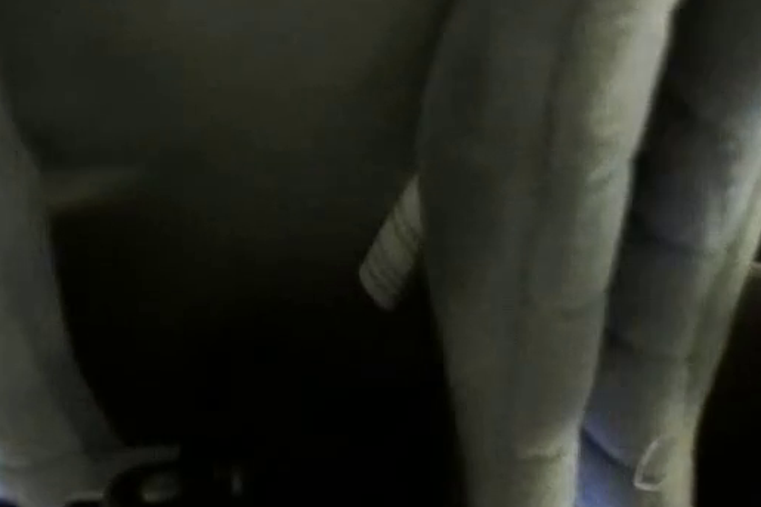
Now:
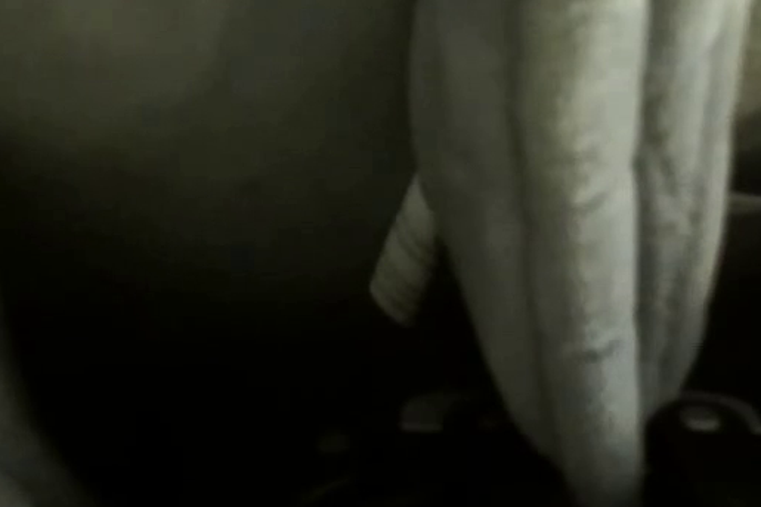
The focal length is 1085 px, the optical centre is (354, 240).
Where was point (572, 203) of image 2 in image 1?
moved
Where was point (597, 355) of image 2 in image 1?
moved
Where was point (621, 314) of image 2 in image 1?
moved
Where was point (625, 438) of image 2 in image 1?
on the gripper
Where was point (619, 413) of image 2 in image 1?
moved
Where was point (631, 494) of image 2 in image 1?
on the gripper
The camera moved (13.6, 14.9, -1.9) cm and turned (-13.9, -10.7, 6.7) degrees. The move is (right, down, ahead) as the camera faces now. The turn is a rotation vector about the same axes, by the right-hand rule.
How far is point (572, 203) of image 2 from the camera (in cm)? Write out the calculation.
Same point in image 1: it moved, so can't triangulate
Depth ≈ 10.4 cm
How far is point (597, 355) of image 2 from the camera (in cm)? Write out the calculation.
Same point in image 1: it moved, so can't triangulate
Depth ≈ 11.1 cm
